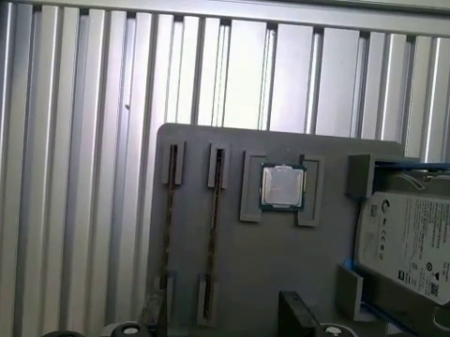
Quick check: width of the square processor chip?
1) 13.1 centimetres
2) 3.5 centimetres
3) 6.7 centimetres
2

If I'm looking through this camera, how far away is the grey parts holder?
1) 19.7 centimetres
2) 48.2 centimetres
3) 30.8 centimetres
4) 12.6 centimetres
3

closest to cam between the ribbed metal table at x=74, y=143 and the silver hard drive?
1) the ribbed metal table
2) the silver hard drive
2

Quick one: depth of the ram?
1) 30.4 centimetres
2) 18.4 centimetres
1

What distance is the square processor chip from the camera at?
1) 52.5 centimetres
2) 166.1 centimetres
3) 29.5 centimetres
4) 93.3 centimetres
3

